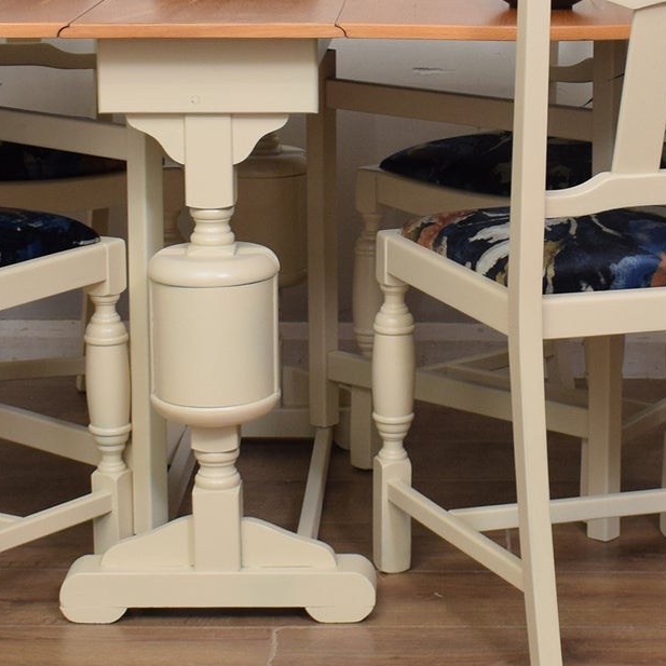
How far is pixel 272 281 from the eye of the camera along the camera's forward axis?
2167 mm

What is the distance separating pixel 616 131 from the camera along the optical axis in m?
2.12

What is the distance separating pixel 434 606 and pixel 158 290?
2.03ft

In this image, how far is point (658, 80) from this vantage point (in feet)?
6.26

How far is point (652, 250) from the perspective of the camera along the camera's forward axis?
6.87ft

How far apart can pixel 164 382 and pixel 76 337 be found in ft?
4.46

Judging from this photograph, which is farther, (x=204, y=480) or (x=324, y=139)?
(x=324, y=139)

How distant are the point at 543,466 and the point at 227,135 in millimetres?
585

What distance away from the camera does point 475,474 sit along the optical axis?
9.46 ft

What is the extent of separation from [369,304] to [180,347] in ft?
2.51

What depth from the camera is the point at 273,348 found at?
2.19 m

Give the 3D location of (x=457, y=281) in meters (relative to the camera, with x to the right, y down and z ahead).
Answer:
(0.16, -0.07, 2.14)

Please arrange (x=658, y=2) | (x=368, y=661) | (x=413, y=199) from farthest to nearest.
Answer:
(x=413, y=199) → (x=368, y=661) → (x=658, y=2)

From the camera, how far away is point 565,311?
6.60ft

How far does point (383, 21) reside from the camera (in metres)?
2.02

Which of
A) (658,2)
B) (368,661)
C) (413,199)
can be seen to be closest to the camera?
(658,2)

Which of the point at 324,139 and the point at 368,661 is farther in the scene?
the point at 324,139

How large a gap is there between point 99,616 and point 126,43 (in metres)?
0.80

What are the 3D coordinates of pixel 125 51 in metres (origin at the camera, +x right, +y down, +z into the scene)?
(-0.26, -0.36, 2.07)

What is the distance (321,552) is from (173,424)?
0.63m

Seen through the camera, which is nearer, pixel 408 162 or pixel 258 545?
pixel 258 545

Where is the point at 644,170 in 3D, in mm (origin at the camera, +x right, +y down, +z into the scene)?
(369, -194, 1952)

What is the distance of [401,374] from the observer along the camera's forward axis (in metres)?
2.32
